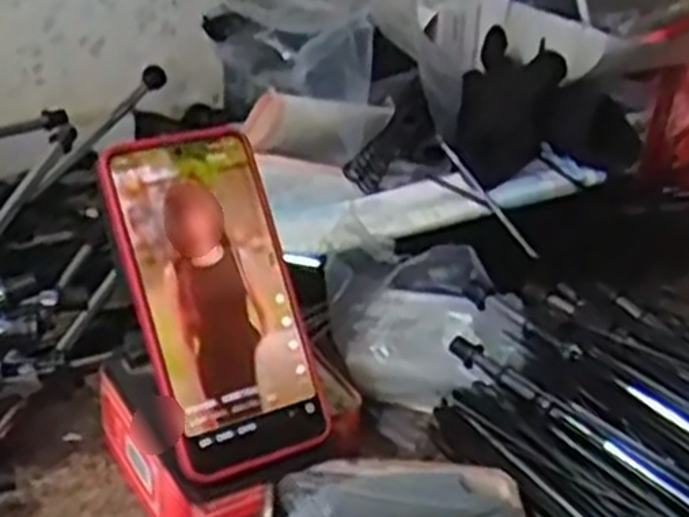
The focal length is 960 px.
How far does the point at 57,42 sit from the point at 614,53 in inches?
18.08

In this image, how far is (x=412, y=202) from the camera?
0.717 meters

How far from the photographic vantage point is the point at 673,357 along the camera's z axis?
1.776 feet

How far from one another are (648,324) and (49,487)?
0.362 m

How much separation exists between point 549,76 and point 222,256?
37.7 centimetres

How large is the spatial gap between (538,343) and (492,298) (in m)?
0.043

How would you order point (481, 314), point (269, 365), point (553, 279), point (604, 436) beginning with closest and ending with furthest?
point (269, 365) → point (604, 436) → point (481, 314) → point (553, 279)

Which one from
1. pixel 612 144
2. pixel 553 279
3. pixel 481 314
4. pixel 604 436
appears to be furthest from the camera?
pixel 612 144

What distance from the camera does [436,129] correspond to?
73.5 cm

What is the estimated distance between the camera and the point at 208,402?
1.471ft

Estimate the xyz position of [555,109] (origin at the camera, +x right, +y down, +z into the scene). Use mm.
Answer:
(165, -116, 746)

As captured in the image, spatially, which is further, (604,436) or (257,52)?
(257,52)

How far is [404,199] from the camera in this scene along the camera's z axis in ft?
2.359

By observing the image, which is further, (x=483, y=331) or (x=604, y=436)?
(x=483, y=331)

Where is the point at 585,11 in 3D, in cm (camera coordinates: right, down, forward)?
(20.3, -20.8, 80.5)

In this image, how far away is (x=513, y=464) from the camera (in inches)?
20.83

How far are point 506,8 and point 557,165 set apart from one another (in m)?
0.207

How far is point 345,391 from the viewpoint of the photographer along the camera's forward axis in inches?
20.79

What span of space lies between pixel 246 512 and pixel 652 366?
0.782 ft

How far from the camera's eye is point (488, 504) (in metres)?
0.489

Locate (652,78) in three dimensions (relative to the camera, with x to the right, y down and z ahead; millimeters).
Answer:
(281, -164, 868)

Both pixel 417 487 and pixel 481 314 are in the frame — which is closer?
pixel 417 487

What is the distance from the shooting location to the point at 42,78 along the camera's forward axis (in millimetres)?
786
